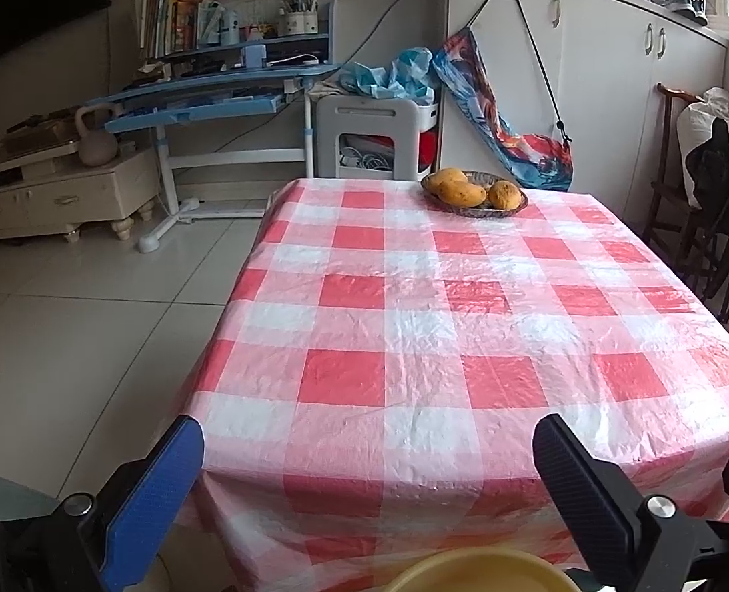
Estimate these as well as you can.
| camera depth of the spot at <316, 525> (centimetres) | 25 |
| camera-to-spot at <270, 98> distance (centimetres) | 98 |
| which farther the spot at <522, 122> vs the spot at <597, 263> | spot at <522, 122> |
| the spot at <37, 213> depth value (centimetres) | 132 |
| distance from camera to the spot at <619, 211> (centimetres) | 138 |
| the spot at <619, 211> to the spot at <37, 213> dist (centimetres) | 241 |
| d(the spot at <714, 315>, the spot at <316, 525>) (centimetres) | 147 |
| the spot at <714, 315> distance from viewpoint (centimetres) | 104 |
